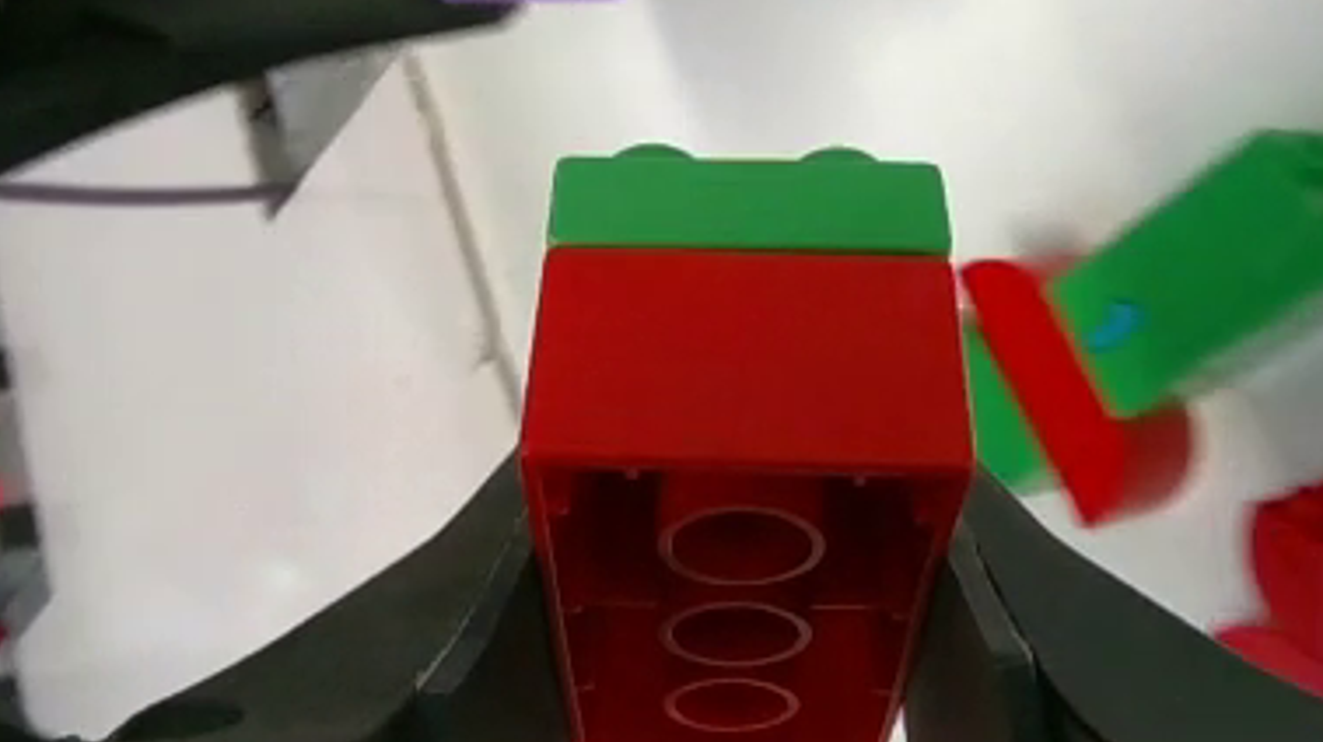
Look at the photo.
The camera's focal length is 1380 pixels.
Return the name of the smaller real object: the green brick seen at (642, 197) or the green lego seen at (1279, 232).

The green brick.

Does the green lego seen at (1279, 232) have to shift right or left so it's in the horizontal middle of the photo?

Left.

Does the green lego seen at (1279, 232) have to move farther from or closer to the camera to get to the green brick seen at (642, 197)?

Closer.

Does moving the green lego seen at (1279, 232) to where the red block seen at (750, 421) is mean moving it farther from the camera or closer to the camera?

Closer.

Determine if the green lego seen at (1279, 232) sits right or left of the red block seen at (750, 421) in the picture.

Right.

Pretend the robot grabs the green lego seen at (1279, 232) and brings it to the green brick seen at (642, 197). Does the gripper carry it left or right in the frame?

Left.

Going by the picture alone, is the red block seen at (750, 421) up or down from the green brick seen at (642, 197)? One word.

Down.

